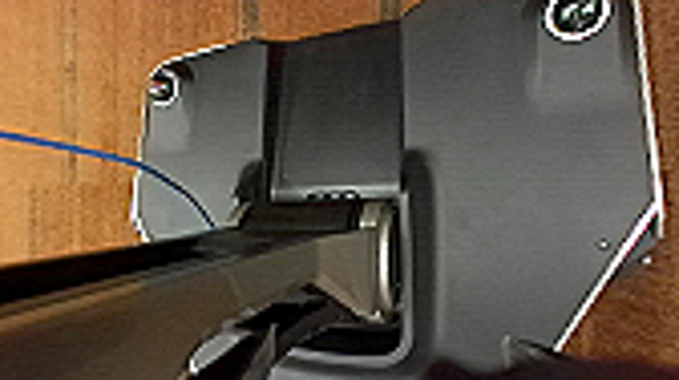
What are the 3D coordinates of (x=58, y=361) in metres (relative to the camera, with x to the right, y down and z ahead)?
(-0.081, 0.050, 0.106)

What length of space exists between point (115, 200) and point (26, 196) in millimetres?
398

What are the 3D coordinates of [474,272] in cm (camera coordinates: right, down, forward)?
(13.7, 8.4, 36.7)

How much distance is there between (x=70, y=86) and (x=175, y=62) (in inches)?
29.95

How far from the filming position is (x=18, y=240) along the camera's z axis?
1.178 m

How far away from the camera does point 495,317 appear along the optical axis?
1.175 feet

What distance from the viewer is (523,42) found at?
1.230ft

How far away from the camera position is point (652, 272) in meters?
0.546

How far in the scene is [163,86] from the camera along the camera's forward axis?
1.778 feet

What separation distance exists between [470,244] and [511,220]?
0.152ft

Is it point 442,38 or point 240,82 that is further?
point 240,82

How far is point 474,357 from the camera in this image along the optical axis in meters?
0.356

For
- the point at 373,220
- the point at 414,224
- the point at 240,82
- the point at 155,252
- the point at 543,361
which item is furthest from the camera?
the point at 240,82

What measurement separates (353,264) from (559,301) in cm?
20.6

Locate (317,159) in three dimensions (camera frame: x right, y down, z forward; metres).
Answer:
(-0.029, -0.040, 0.487)

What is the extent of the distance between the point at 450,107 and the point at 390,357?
0.876 feet

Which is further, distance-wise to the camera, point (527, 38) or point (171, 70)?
point (171, 70)

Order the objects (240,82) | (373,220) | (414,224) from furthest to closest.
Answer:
(240,82)
(414,224)
(373,220)

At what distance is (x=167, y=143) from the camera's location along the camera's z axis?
1.833 feet

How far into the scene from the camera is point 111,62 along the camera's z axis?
1011 mm

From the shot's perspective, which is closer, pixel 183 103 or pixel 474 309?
pixel 474 309

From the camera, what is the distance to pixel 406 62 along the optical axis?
0.417 metres

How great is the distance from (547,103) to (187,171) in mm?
470
